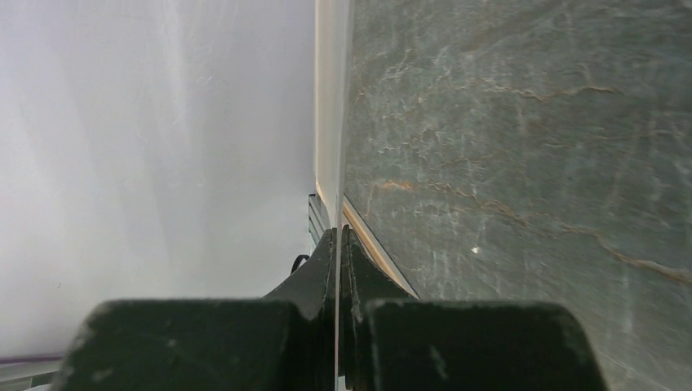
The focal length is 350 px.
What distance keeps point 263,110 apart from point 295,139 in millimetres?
73

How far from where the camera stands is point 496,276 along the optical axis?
0.179 metres

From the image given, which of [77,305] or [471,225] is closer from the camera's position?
[471,225]

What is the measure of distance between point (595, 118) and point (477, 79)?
6.9cm

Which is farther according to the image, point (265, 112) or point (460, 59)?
point (265, 112)

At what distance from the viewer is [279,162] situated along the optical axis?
0.613 metres

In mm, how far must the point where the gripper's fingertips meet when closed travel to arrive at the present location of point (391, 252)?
167

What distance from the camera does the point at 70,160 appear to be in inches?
20.55

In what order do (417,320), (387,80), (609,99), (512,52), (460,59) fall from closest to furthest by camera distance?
(417,320) → (609,99) → (512,52) → (460,59) → (387,80)

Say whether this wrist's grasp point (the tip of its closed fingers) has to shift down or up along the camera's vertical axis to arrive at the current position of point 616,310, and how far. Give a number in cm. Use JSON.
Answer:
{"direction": "down", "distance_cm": 2.3}

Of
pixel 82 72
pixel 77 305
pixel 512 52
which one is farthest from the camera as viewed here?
pixel 77 305

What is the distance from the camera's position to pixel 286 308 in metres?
0.035

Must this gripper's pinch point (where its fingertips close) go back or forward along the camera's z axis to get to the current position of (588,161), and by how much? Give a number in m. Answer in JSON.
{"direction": "back", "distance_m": 0.023}

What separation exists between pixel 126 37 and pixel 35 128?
18.4 centimetres

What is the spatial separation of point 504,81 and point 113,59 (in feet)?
1.734

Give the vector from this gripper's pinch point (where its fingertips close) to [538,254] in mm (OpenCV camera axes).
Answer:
(86, 8, 2)

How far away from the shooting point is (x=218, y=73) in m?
0.529

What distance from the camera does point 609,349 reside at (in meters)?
0.125

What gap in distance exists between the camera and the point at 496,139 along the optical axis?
0.560ft

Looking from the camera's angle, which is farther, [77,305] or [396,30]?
[77,305]

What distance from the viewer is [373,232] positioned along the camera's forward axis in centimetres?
34.6

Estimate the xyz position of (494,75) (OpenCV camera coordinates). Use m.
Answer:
(0.072, -0.058, 0.168)

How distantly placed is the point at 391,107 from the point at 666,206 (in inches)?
7.94

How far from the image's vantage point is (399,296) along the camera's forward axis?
78mm

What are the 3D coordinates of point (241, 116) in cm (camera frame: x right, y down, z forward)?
(-16.4, -12.9, 56.4)

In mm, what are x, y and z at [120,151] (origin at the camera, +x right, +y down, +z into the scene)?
(-342, -69, 536)

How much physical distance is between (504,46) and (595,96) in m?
0.053
